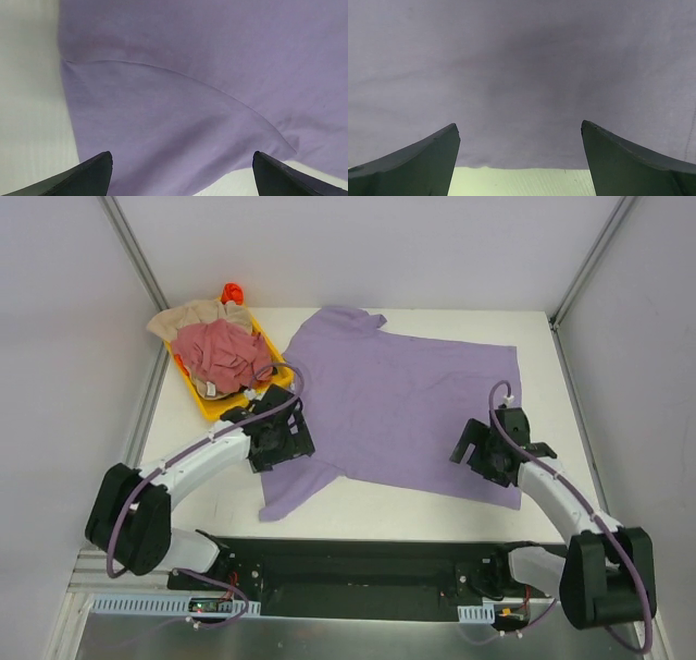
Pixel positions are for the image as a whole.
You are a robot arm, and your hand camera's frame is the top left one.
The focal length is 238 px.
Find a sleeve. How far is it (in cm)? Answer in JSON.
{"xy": [171, 144], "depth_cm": 21.4}
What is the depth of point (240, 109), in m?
0.209
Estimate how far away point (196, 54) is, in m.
0.179
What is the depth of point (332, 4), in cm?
17.8
